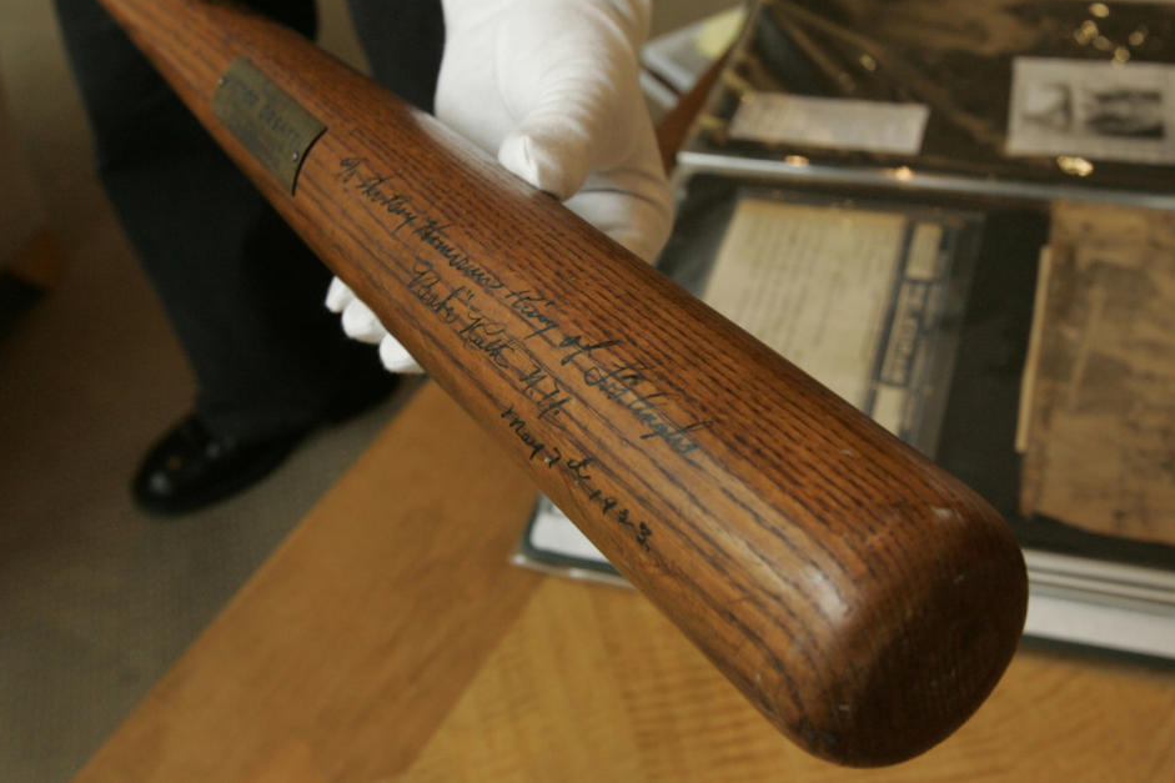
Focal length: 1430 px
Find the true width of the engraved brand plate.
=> 2.9cm
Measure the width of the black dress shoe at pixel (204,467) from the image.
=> 9.7cm
